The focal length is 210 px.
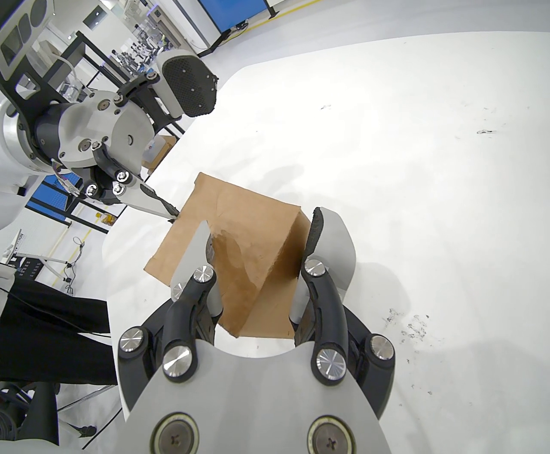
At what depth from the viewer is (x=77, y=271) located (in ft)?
8.159

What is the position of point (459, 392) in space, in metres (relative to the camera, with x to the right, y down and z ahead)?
(0.113, 0.090, 0.103)

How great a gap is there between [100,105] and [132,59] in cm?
479.6

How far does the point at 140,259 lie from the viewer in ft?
1.220

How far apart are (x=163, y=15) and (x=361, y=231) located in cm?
477.3

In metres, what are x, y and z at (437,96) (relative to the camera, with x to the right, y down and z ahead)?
(0.177, -0.129, 0.184)

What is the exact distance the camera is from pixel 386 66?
239 millimetres

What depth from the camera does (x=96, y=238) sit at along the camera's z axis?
2626mm

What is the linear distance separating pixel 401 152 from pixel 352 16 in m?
2.379

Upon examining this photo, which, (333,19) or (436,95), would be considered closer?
(436,95)

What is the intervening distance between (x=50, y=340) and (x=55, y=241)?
3.635 meters

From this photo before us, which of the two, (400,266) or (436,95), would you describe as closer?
(400,266)

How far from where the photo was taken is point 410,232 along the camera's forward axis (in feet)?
0.497

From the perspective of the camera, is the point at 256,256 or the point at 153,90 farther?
the point at 153,90

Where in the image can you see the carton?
[239,207]

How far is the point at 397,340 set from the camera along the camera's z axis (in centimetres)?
13.0

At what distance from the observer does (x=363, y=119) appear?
0.225 meters

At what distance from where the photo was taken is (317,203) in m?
0.213
